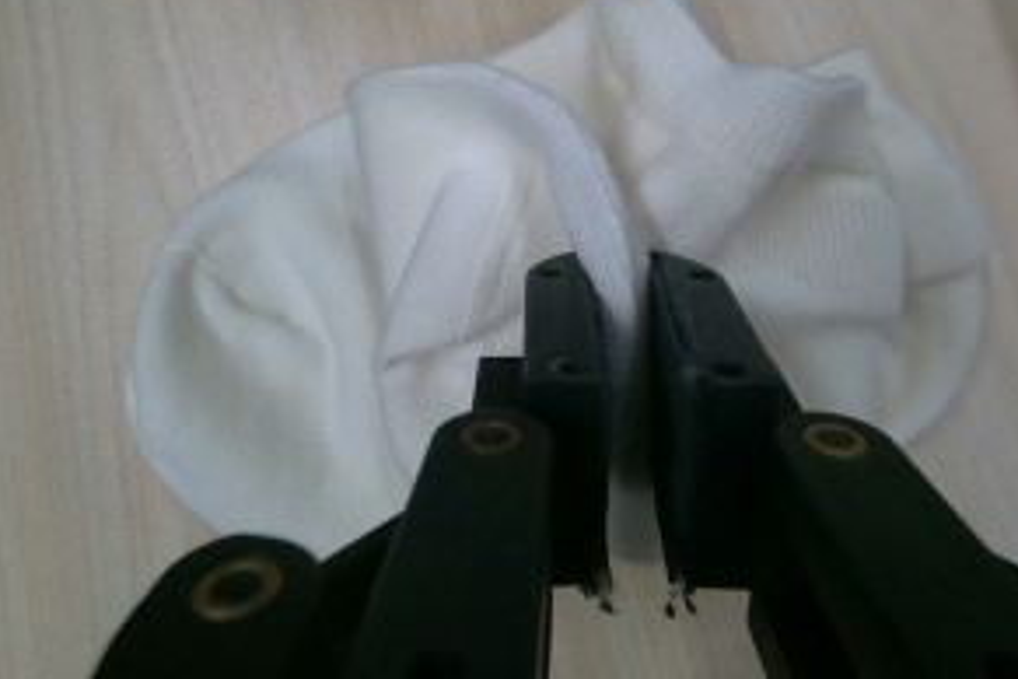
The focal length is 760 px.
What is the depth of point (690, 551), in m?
0.073
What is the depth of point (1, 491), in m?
0.148
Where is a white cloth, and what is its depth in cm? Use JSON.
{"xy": [299, 288], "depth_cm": 14.5}
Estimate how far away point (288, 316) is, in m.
0.145
